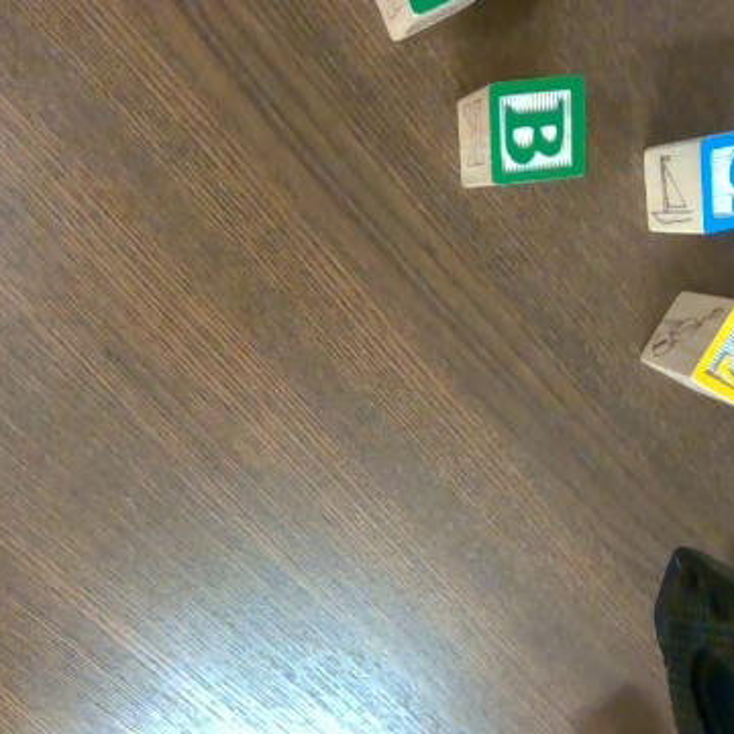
Query: Is the width of the green-edged cube at pixel (x=522, y=115) above 0.023 meters? Return a boolean.
Result: true
Query: What depth would a depth sensor at the camera report for the green-edged cube at pixel (x=522, y=115)?
Result: approx. 0.201 meters
